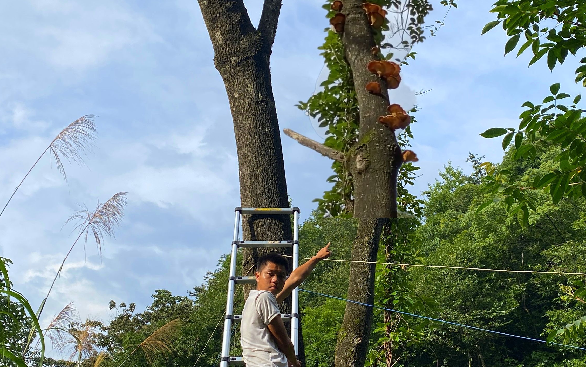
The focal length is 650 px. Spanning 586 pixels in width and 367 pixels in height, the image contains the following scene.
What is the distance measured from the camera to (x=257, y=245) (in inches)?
146

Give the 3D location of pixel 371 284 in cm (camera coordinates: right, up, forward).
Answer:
(45, -58, 367)

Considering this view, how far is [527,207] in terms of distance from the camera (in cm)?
347

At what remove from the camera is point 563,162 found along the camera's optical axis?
3149 mm

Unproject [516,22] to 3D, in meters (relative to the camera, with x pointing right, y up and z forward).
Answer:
(1.04, 0.75, 2.98)

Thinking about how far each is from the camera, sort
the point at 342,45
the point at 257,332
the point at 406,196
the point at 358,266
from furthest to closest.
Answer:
the point at 406,196
the point at 342,45
the point at 358,266
the point at 257,332

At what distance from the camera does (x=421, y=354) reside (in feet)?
77.7

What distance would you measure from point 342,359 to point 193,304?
20.6 metres

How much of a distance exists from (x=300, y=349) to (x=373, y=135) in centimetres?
125

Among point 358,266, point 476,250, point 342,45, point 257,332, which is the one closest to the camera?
point 257,332

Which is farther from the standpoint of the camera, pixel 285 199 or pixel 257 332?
pixel 285 199

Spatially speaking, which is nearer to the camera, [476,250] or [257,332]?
[257,332]

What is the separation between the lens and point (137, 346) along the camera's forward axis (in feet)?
13.6

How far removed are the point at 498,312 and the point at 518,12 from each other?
2146cm

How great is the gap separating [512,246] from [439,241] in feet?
11.8

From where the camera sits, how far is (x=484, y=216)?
24816 mm

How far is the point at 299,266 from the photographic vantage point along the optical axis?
11.2 feet

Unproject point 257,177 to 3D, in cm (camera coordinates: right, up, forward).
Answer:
(-21, 3, 390)

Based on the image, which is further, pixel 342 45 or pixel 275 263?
pixel 342 45

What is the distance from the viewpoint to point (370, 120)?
372 cm

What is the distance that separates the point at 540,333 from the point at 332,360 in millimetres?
8236

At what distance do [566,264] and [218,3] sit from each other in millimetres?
19432

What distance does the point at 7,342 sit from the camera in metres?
1.99
